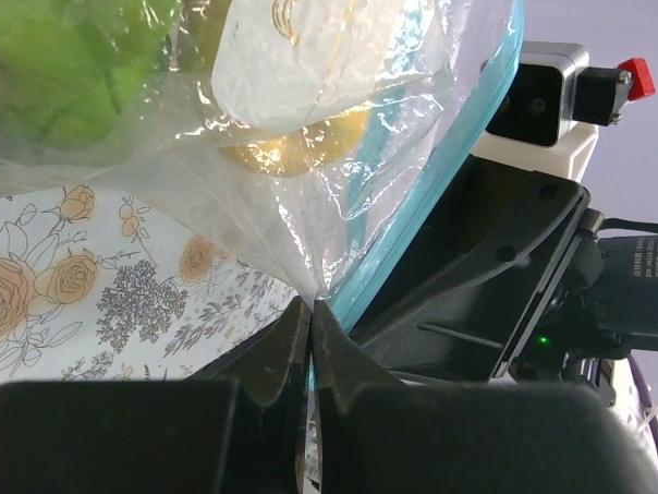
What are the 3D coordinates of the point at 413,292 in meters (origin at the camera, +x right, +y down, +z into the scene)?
(0.033, 0.018, 0.169)

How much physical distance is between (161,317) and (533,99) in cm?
25.9

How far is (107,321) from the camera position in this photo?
242mm

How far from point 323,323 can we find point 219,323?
280 millimetres

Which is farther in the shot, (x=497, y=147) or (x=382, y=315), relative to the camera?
(x=497, y=147)

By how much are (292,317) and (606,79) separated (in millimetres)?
180

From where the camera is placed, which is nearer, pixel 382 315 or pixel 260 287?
pixel 382 315

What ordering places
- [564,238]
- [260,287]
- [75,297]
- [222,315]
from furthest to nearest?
[260,287] > [222,315] > [75,297] > [564,238]

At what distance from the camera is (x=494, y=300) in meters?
0.191

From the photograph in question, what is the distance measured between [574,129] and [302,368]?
0.647 feet

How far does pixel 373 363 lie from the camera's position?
87 mm

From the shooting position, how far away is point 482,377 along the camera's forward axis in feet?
0.624

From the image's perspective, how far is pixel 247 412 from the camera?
3.8cm

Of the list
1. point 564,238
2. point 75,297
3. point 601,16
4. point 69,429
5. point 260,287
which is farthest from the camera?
point 601,16

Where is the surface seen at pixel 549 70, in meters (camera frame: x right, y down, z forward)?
(0.099, -0.079, 0.194)

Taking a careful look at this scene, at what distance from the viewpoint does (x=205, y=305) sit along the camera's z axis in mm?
340

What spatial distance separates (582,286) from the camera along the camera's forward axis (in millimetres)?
239

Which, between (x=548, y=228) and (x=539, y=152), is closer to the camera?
(x=548, y=228)

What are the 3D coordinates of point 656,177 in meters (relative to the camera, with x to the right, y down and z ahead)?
(0.494, -0.105, 0.658)

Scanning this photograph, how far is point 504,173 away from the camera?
0.671ft

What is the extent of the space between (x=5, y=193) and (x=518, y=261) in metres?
0.209

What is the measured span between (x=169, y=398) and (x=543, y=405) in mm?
28

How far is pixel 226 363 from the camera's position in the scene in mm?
396
